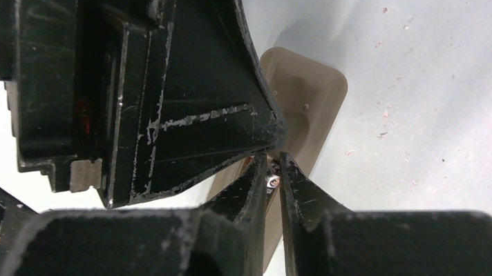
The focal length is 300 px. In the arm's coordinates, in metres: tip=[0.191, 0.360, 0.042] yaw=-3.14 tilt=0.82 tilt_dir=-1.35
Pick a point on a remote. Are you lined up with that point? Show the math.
Remote: pixel (307, 96)
Going straight down, the gripper lands at: (284, 148)
Gap right in the picture: about 0.016 m
Gap up in the picture: about 0.031 m
Picture right, in the arm's axes = (cos(yaw), sin(yaw)) = (cos(-3.14), sin(-3.14)) = (-1.000, -0.002)
Picture up, in the arm's axes = (-sin(yaw), cos(yaw)) = (0.002, -1.000)
Move = gap right * picture right + gap up * picture up = 0.016 * (-1.000, -0.002) + 0.031 * (0.002, -1.000) = (-0.016, -0.031) m
New position = tip + move = (0.191, 0.360) + (-0.016, -0.031) = (0.175, 0.329) m
Length of the move = sqrt((-0.016)^2 + (-0.031)^2) = 0.035 m
Lined up (within 0.02 m)? 0.035 >= 0.02, so no
